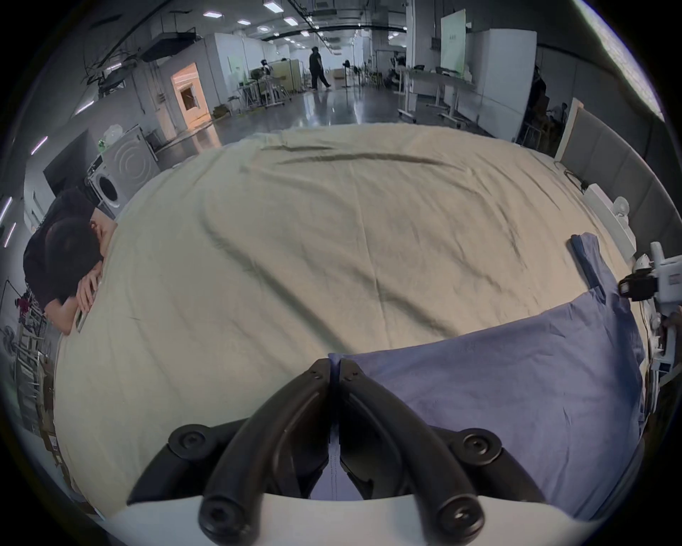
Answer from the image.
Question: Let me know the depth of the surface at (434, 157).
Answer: 35.1 cm

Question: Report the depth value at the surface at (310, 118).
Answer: 241.3 cm

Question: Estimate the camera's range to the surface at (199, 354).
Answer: 15.8 cm

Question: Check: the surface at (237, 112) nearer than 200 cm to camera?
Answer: no

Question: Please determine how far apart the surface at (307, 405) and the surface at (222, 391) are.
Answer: 12.7 cm

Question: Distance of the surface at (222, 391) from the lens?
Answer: 13.9 cm

